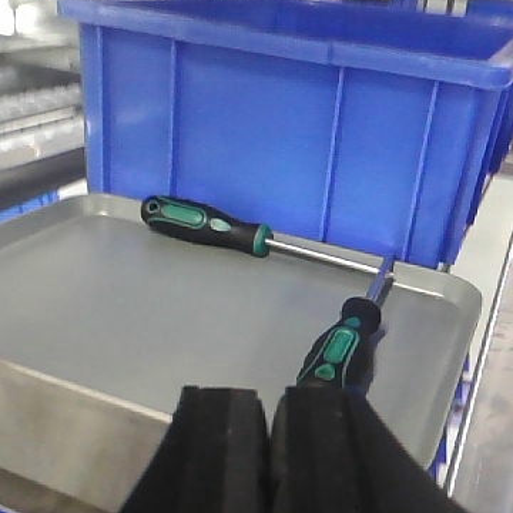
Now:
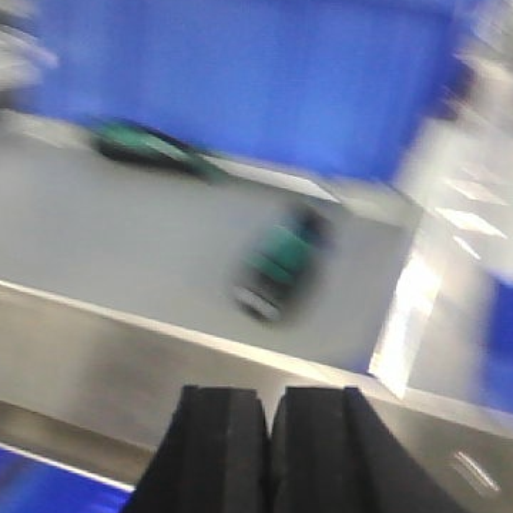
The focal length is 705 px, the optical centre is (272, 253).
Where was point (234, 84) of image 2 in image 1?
[282, 161]
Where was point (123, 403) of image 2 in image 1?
hidden
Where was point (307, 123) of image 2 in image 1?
[354, 198]
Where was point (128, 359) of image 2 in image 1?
hidden
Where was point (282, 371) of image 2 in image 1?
hidden
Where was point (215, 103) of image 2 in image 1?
[264, 178]
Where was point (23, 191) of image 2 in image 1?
[77, 271]
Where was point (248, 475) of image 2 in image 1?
on the gripper
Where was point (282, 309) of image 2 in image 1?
hidden
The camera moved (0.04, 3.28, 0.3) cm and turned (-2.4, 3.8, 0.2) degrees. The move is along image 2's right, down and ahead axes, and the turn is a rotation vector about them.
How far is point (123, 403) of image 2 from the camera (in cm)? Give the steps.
Same point in image 1: hidden, so can't triangulate
Depth ≈ 30.7 cm
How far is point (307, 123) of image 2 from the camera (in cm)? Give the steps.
Same point in image 1: (354, 198)
Lens distortion: small
Without the rotation = (354, 198) rotated by (2.4, -3.8, -0.2) degrees = (307, 168)
Parallax in y = 168 − 123 = 45 px
Pixels from centre = 168 − 253 = -85 px
Depth = (focal length × move down − pixels from centre × move ahead) / parallax = (705 × 3.28 − (-85) × 0.3) / 45 = (2312.4 − (-25.5)) / 45 = 2337.9 / 45 = 52.0 cm
